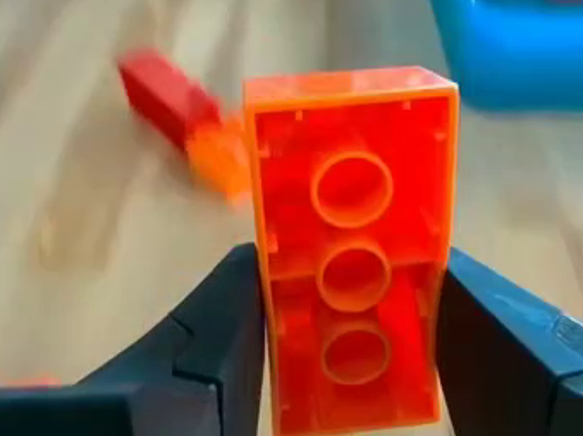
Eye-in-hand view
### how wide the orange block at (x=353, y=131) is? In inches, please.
1.2 inches

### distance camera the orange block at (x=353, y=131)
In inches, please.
3.2 inches

